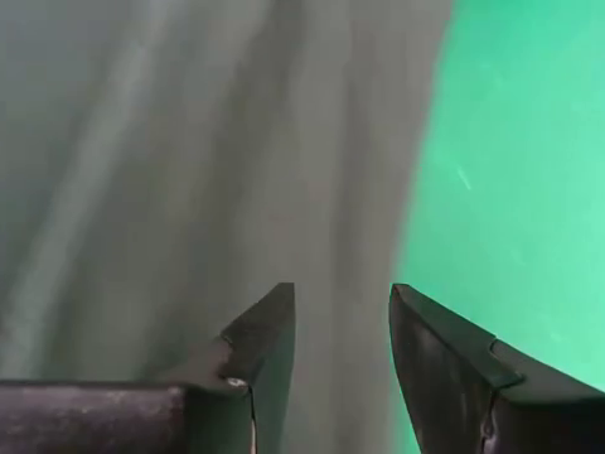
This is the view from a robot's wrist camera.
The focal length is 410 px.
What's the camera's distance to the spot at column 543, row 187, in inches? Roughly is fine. 8 inches
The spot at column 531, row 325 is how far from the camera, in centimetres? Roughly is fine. 19 centimetres
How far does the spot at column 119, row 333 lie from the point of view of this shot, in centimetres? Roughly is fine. 17 centimetres
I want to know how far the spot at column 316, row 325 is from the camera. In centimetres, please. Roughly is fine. 18 centimetres
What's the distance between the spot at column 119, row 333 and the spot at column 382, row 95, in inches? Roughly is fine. 6 inches
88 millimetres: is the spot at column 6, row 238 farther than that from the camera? yes
